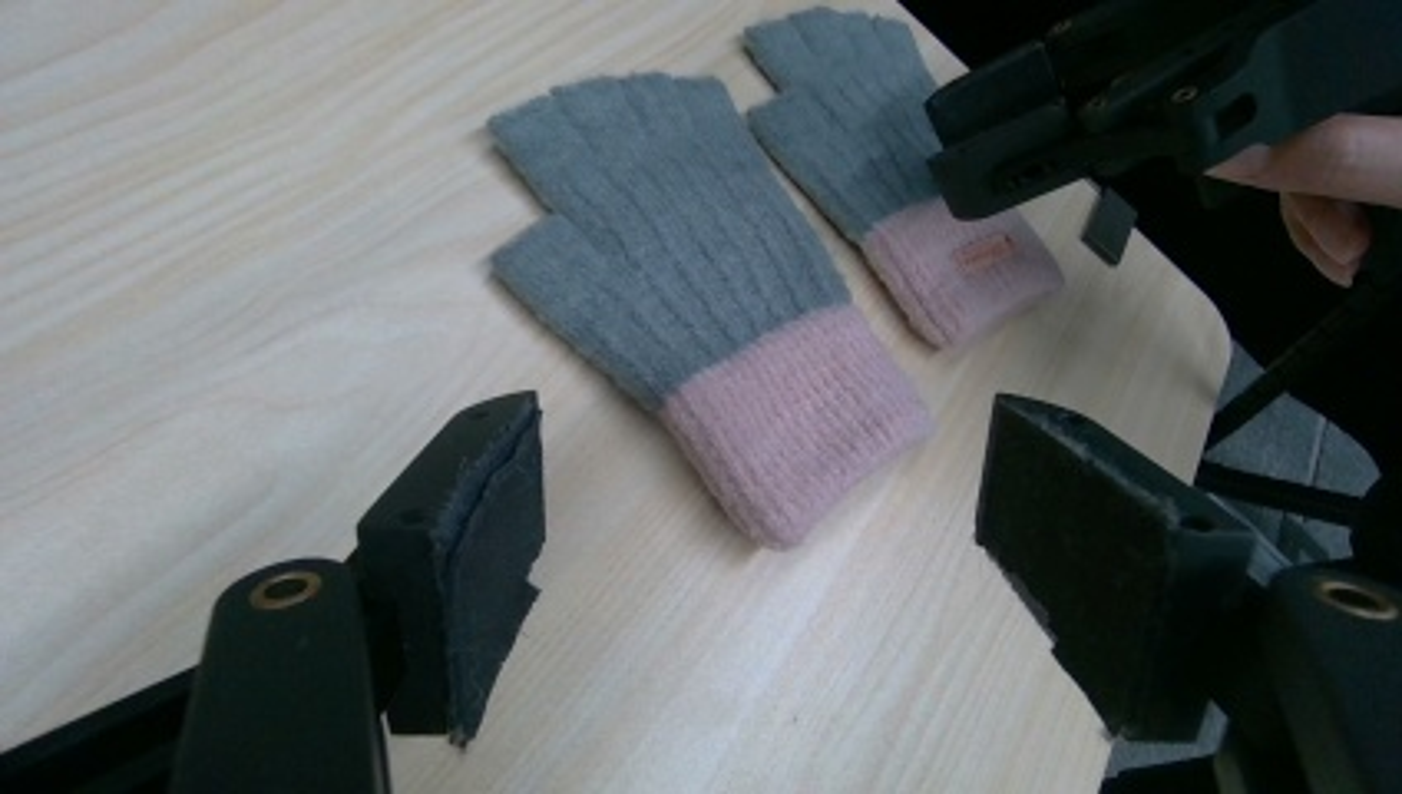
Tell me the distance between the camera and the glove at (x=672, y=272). 21.6 cm
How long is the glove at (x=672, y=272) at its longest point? 15.4 cm
